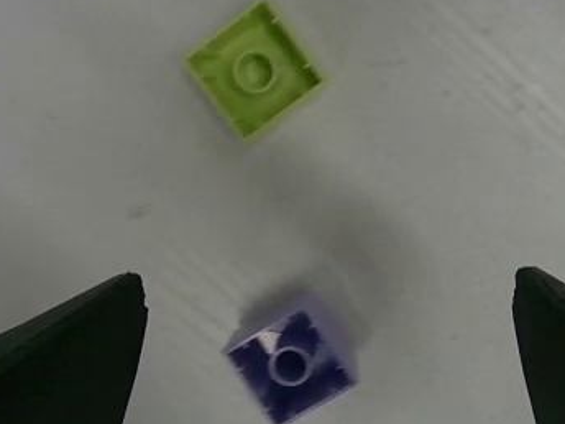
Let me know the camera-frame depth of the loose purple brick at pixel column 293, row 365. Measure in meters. ~0.209 m
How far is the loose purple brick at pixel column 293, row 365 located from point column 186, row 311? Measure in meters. ~0.043 m
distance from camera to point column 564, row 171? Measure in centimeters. ~20.4 cm
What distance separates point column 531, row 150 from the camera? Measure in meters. ~0.204 m
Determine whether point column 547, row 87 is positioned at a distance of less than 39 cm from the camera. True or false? true
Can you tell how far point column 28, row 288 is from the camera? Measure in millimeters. ~232 mm
